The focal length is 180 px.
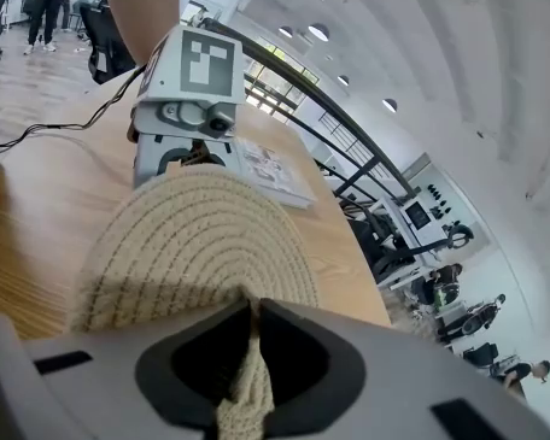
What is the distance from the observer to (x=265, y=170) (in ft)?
1.223

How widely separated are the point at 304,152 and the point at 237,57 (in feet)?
2.267

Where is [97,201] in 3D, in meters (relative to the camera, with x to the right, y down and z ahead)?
(-0.232, -0.021, 0.174)

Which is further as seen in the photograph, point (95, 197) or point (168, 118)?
point (95, 197)

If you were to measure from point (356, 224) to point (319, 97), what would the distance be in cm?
104.7

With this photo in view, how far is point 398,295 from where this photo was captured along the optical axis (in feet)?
7.930

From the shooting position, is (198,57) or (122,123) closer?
(198,57)

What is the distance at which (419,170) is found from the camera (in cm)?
519.8

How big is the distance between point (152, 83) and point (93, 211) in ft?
0.590

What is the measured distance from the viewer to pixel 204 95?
0.418 feet

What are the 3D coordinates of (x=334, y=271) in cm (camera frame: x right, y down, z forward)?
(13.1, 11.4, 38.8)

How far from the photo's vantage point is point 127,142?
0.251 metres

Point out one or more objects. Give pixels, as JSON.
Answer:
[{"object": "lid", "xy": [189, 257]}]

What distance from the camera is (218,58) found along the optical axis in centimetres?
12.4

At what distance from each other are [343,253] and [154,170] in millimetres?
445

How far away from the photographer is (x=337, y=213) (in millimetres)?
578

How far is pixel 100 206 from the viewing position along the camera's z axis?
0.174 metres
